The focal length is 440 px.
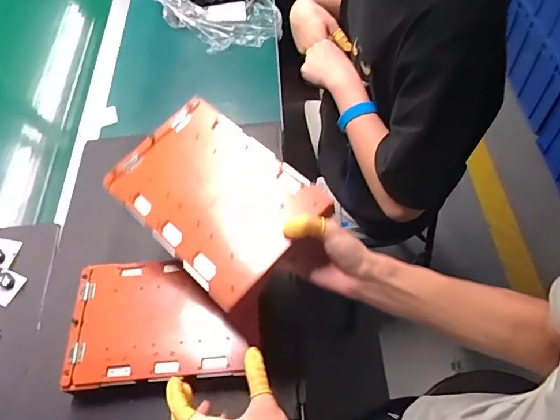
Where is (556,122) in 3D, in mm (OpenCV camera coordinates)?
(853, -270, 1353)

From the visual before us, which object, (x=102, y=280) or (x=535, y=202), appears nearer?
(x=102, y=280)

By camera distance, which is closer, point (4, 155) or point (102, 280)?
point (102, 280)

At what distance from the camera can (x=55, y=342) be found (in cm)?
62.9

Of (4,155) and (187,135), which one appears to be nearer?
(187,135)

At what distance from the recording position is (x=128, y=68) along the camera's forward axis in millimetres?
919

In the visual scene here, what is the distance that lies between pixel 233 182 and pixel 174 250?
0.106 m

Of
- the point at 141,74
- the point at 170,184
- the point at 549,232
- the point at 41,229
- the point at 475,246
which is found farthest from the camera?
the point at 475,246

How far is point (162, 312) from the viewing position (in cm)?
58.7

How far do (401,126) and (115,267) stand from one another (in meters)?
0.444

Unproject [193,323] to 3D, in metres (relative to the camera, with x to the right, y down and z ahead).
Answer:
(-0.113, 0.149, 0.577)

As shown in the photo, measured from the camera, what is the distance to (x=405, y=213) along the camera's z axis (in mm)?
622

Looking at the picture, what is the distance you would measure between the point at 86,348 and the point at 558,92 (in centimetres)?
145.3

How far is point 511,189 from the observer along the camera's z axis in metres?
1.625

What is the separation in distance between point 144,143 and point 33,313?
12.17 inches

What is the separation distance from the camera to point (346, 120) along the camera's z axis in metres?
0.681

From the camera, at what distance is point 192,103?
58.7 centimetres

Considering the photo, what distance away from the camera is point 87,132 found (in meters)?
0.885

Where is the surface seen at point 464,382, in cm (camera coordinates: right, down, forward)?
(30.0, 28.0, 71.4)

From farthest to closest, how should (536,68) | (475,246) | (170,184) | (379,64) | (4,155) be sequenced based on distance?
1. (475,246)
2. (536,68)
3. (4,155)
4. (379,64)
5. (170,184)

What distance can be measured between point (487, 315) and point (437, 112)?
0.244m

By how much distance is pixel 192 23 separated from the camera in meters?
0.948

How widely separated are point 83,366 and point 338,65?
559mm
